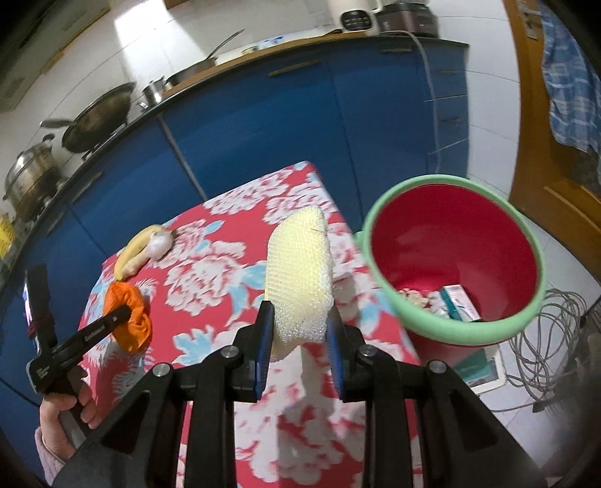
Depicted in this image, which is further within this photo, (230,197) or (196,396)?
(230,197)

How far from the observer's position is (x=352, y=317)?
18.1cm

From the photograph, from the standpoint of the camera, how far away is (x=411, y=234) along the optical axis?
1.113 feet

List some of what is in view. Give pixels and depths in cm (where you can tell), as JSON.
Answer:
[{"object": "yellow foam net", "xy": [301, 270]}, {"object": "red bin", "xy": [456, 330], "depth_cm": 14.4}]

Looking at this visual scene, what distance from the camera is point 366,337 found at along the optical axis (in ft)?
0.540

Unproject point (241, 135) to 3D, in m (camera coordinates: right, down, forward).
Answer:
(-0.150, -0.295, 0.537)

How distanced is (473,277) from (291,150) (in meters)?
0.553

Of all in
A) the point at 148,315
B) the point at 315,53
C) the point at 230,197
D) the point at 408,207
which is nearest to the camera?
the point at 148,315

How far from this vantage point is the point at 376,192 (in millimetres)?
819

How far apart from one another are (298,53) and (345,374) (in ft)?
2.214

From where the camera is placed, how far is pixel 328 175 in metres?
0.707

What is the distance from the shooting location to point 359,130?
65.0cm

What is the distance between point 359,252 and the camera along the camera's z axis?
8.96 inches

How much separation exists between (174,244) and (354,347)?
37.5cm

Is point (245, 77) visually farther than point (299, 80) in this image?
No

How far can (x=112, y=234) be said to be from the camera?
1.713 feet

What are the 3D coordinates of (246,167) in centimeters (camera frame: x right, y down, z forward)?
(-14.3, -22.3, 59.6)

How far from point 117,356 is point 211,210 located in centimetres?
30.4
